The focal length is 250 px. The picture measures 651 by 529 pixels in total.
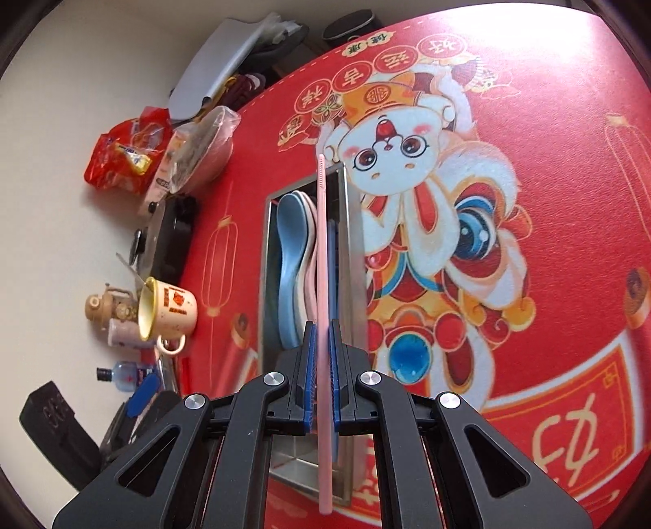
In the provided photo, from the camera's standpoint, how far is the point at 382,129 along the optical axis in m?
0.236

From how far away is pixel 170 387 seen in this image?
380mm

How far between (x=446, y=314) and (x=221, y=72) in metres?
0.845

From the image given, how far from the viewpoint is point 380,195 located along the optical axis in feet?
0.725

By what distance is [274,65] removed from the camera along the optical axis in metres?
0.719

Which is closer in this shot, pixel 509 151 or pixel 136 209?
pixel 509 151

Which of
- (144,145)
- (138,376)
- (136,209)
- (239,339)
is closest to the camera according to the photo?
(239,339)

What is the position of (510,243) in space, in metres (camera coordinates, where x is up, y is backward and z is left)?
(0.020, -0.145, -0.139)

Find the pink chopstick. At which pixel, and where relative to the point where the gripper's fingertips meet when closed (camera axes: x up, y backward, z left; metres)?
[322, 285], offset (0.028, -0.010, 0.000)

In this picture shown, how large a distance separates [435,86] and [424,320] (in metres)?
0.251

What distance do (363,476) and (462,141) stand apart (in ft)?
1.003

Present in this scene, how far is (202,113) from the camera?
580 mm

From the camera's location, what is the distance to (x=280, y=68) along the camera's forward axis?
754 millimetres

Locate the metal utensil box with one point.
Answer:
[269,252]

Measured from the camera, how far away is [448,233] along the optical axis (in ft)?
0.580

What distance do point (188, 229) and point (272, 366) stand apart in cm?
35.7

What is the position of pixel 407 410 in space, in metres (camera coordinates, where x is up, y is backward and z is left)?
(-0.042, -0.064, -0.026)

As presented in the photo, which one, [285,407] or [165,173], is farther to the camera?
[165,173]

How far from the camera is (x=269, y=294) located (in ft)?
0.744
